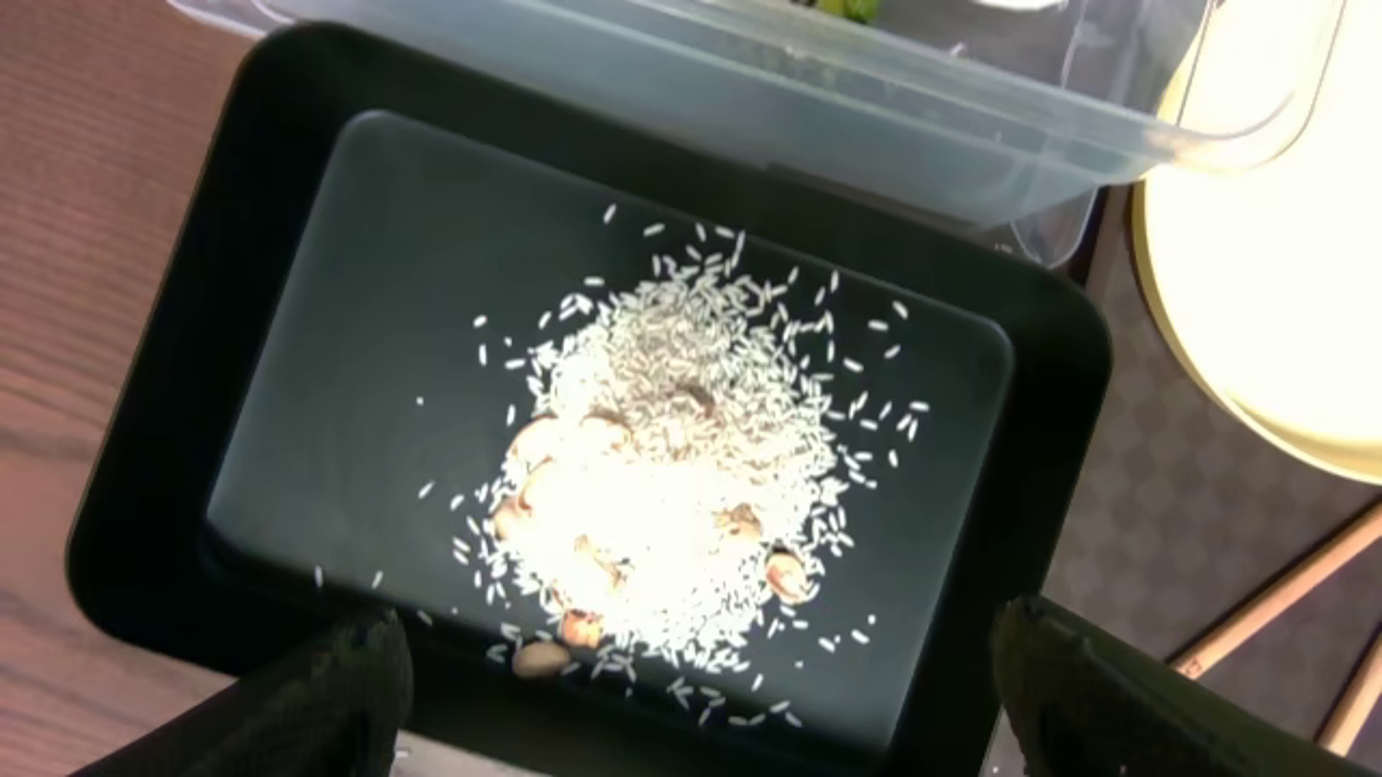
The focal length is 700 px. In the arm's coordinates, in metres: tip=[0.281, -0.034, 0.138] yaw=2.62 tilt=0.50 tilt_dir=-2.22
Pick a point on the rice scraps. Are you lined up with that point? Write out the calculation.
Rice scraps: at (672, 475)
Spot straight below the gripper: (664, 505)
Error right in the picture ≈ 0.002 m
Error up in the picture ≈ 0.010 m
Picture right, in the arm's axes = (cos(yaw), sin(yaw)) = (cos(2.62), sin(2.62)) = (-0.867, 0.498)
Picture up, in the arm's axes = (-sin(yaw), cos(yaw)) = (-0.498, -0.867)
Move = error right * picture right + error up * picture up = 0.002 * (-0.867, 0.498) + 0.010 * (-0.498, -0.867) = (-0.007, -0.008) m
Goal = tip + move = (0.281, -0.034) + (-0.007, -0.008) = (0.274, -0.042) m
Distance to move = sqrt((-0.007)^2 + (-0.008)^2) = 0.011 m
Lined up (within 0.02 m)? 0.011 < 0.02, so yes
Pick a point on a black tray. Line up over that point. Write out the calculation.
Black tray: at (238, 281)
Spot straight below the gripper: (664, 505)
Error right in the picture ≈ -0.135 m
Error up in the picture ≈ 0.071 m
Picture right, in the arm's axes = (cos(yaw), sin(yaw)) = (cos(2.62), sin(2.62)) = (-0.867, 0.498)
Picture up, in the arm's axes = (-sin(yaw), cos(yaw)) = (-0.498, -0.867)
Move = error right * picture right + error up * picture up = -0.135 * (-0.867, 0.498) + 0.071 * (-0.498, -0.867) = (0.082, -0.129) m
Goal = tip + move = (0.281, -0.034) + (0.082, -0.129) = (0.363, -0.163) m
Distance to move = sqrt(0.082^2 + (-0.129)^2) = 0.153 m
Already lined up (within 0.02 m)? 0.153 >= 0.02, so no
